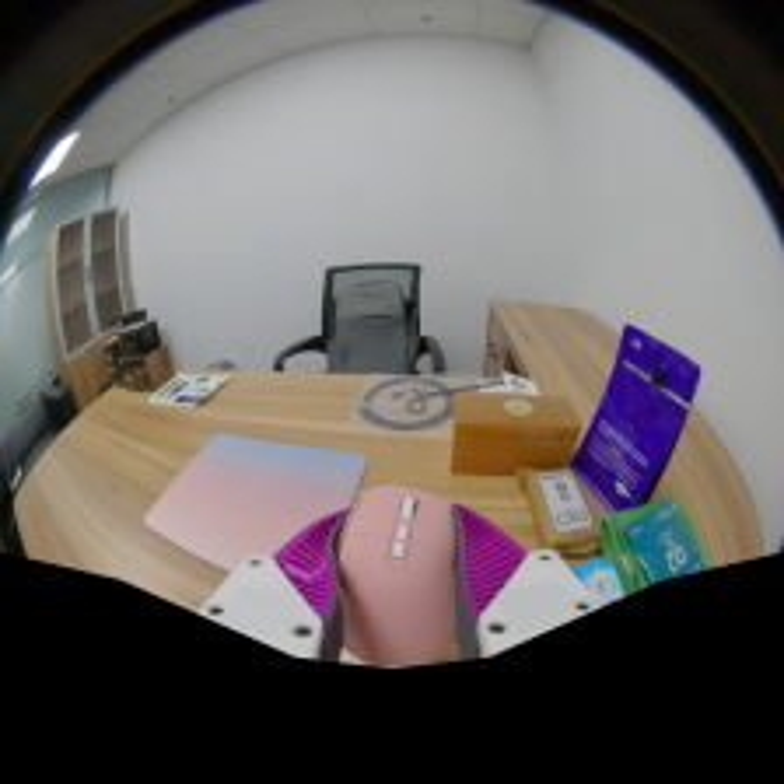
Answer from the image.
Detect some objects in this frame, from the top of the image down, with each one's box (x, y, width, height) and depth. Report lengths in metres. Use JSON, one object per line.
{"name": "black office chair", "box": [273, 262, 175, 112], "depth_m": 1.131}
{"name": "purple pouch bag", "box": [570, 326, 130, 185], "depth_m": 0.247}
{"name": "wooden box", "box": [144, 343, 31, 45], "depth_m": 0.608}
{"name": "wooden box", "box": [452, 392, 129, 84], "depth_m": 0.320}
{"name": "pink and blue mouse pad", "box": [144, 434, 224, 136], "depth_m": 0.320}
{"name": "brown snack package", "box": [514, 466, 88, 94], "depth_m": 0.217}
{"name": "light blue packet", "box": [574, 560, 49, 46], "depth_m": 0.181}

